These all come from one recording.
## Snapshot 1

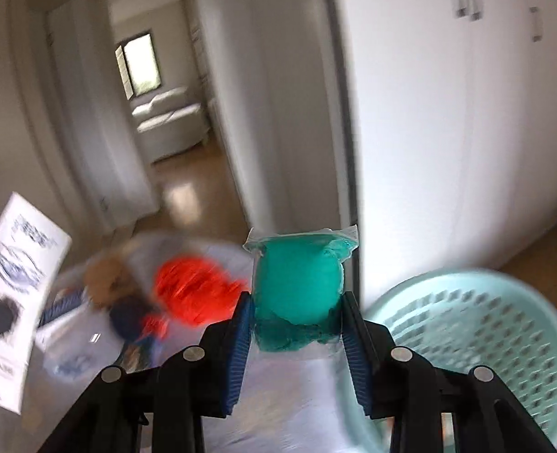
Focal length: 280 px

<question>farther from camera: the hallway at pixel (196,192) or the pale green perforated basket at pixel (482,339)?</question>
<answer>the hallway</answer>
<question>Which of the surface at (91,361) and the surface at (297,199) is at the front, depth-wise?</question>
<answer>the surface at (91,361)</answer>
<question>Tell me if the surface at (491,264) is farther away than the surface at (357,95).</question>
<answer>yes</answer>
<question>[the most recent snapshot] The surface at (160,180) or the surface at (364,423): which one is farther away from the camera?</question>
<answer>the surface at (160,180)</answer>
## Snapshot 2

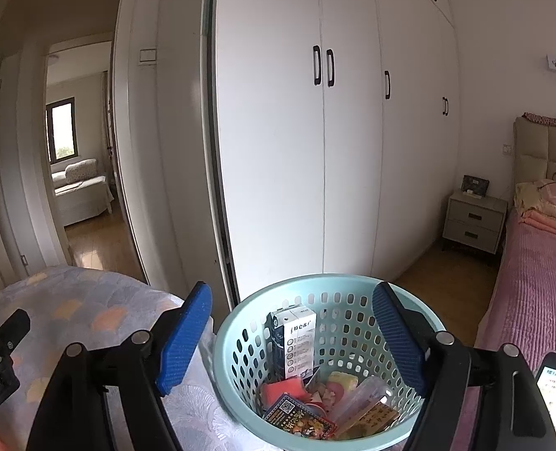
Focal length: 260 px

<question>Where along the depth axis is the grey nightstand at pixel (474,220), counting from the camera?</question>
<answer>1.413 m</answer>
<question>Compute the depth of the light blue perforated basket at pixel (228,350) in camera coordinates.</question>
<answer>0.248 m</answer>
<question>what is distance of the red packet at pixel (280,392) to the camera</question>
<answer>0.294 m</answer>
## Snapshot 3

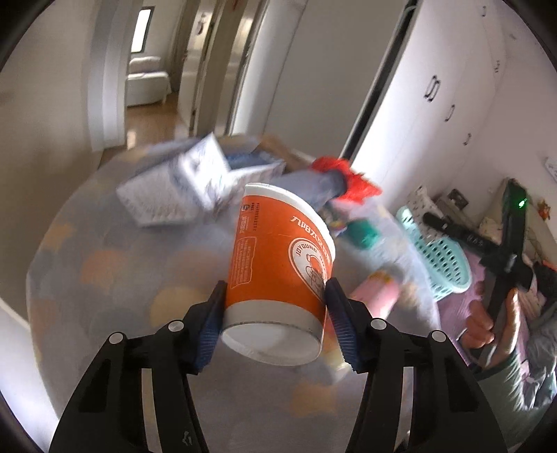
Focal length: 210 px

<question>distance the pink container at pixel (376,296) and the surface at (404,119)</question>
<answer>0.790 m</answer>
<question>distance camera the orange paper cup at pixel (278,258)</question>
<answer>0.103 m</answer>
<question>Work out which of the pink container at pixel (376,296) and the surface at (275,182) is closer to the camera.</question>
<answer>the pink container at pixel (376,296)</answer>
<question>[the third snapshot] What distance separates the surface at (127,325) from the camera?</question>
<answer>0.129 m</answer>
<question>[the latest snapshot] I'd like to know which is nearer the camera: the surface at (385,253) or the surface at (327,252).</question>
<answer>the surface at (327,252)</answer>
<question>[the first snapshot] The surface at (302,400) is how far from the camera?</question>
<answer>0.204 m</answer>
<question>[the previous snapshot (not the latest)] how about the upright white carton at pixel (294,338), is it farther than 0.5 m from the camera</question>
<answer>no</answer>
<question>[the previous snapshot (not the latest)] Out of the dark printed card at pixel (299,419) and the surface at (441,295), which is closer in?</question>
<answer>the dark printed card at pixel (299,419)</answer>
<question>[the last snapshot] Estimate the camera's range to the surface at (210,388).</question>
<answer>0.126 m</answer>
